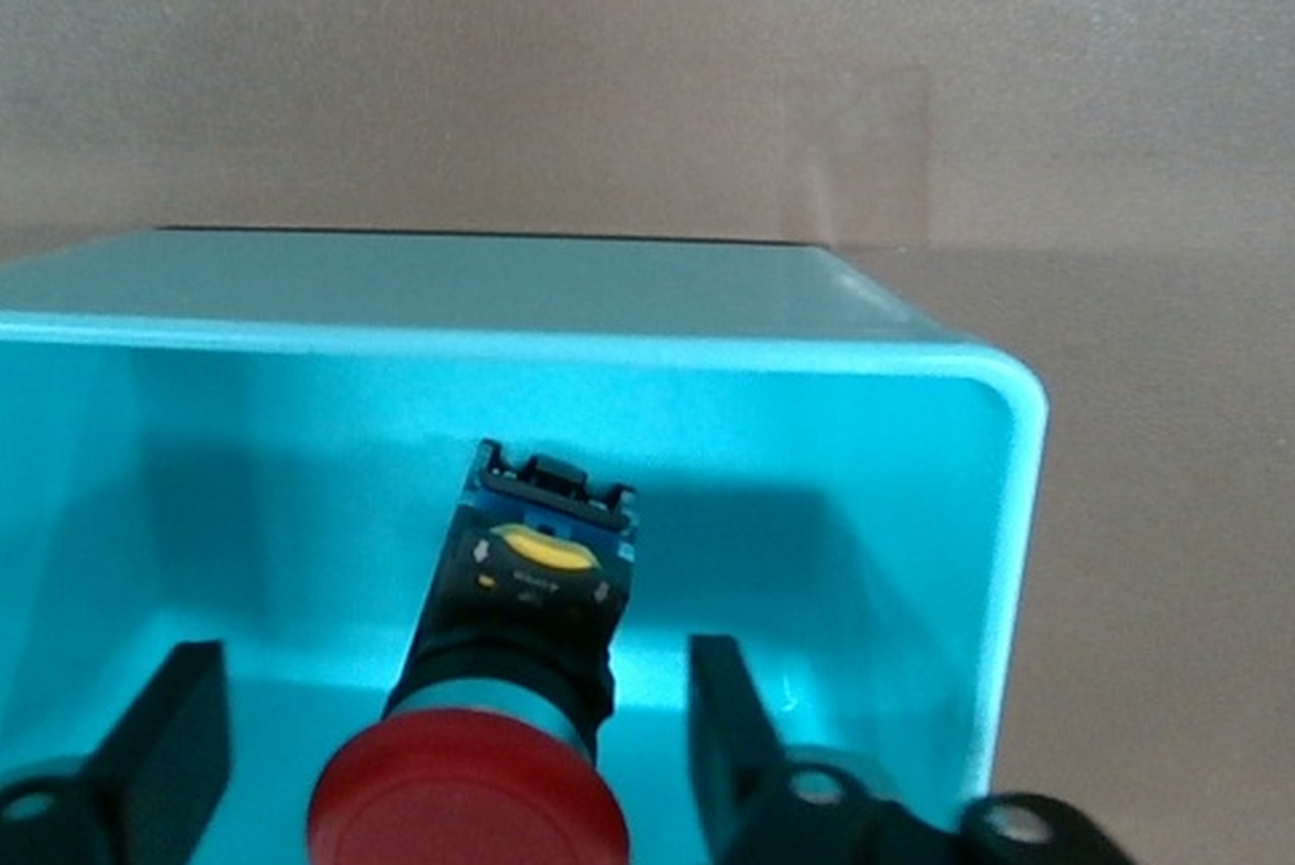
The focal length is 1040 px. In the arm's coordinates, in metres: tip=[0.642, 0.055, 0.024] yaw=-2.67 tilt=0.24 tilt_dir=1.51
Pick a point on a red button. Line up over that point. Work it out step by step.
Red button: pixel (469, 831)
Going straight down, the gripper lands at: (492, 563)
Gap right in the image ≈ 0.010 m (as if seen from straight overhead; perspective puts the point's pixel left of the landing spot)
Gap up in the image ≈ 0.015 m (as if seen from straight overhead; perspective puts the point's pixel below the landing spot)
Image right, in the arm's axes = (cos(yaw), sin(yaw)) = (cos(-2.67), sin(-2.67)) = (-0.891, -0.454)
Image up, in the arm's axes = (-sin(yaw), cos(yaw)) = (0.454, -0.891)
Move = gap right × image right + gap up × image up = 0.010 × (-0.891, -0.454) + 0.015 × (0.454, -0.891) = (-0.002, -0.018) m
Goal = tip + move = (0.642, 0.055) + (-0.002, -0.018) = (0.640, 0.037) m
Length of the move = √((-0.002)² + (-0.018)²) = 0.018 m
Lined up before the move (within 0.02 m)? 0.018 < 0.02, so yes
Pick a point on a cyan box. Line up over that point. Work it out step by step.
Cyan box: pixel (386, 328)
Going straight down, the gripper lands at: (492, 563)
Gap right in the image ≈ 0.000 m
Gap up in the image ≈ 0.071 m
Image right, in the arm's axes = (cos(yaw), sin(yaw)) = (cos(-2.67), sin(-2.67)) = (-0.891, -0.454)
Image up, in the arm's axes = (-sin(yaw), cos(yaw)) = (0.454, -0.891)
Move = gap right × image right + gap up × image up = 0.000 × (-0.891, -0.454) + 0.071 × (0.454, -0.891) = (0.032, -0.063) m
Goal = tip + move = (0.642, 0.055) + (0.032, -0.063) = (0.674, -0.008) m
Length of the move = √(0.032² + (-0.063)²) = 0.071 m
Lined up before the move (within 0.02 m)? 0.071 ≥ 0.02, so no
